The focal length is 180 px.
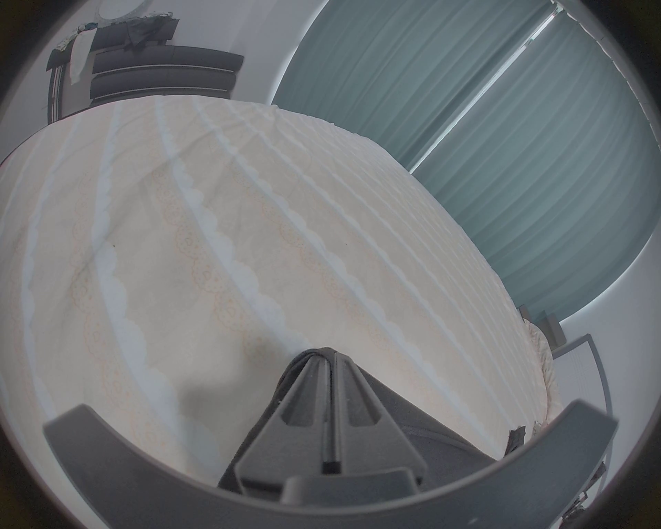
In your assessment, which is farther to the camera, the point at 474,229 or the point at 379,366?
the point at 474,229

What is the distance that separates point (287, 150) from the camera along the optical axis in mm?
256

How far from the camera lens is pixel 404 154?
3.589 feet

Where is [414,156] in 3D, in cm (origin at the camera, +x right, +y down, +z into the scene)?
(59.0, -75.3, 106.2)

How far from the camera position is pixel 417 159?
106.0 centimetres

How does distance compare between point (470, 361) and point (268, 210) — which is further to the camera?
point (470, 361)

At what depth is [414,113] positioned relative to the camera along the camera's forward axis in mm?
917

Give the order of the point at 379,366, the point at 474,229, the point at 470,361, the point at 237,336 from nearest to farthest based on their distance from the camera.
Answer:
1. the point at 237,336
2. the point at 379,366
3. the point at 470,361
4. the point at 474,229

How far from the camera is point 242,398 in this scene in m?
0.073

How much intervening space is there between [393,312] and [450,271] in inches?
9.73

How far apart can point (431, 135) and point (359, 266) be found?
131.3 centimetres

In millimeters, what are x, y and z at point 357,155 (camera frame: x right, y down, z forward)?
(78, -314, 463)

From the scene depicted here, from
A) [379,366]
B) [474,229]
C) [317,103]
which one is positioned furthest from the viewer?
[317,103]

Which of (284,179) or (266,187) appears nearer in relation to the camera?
(266,187)

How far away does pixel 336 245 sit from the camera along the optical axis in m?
0.180

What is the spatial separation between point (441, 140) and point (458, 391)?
1.363 metres

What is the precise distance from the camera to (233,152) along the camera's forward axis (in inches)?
7.15

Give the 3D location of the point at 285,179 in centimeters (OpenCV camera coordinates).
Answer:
(-5.4, -10.5, 20.3)

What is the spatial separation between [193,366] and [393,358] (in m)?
0.143

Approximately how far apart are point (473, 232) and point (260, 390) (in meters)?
1.461

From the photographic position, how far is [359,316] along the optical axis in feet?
0.471

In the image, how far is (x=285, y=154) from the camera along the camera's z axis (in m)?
0.242

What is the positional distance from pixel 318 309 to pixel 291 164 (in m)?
0.209
